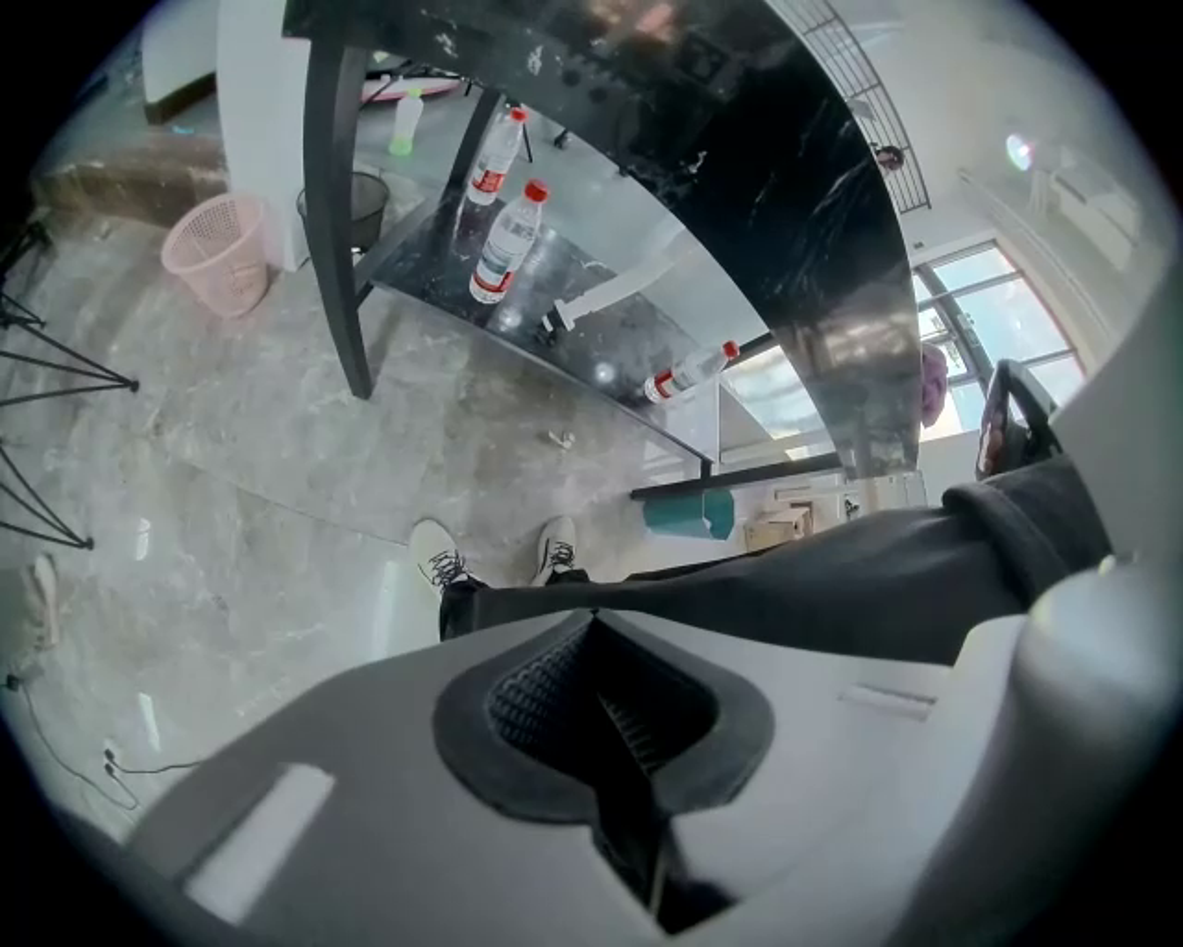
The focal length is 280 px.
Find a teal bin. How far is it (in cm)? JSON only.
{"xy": [686, 515], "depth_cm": 88.8}
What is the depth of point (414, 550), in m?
0.573
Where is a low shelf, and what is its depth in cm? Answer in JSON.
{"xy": [610, 350], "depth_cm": 59.4}
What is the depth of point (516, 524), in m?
0.764
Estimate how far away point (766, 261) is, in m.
0.169
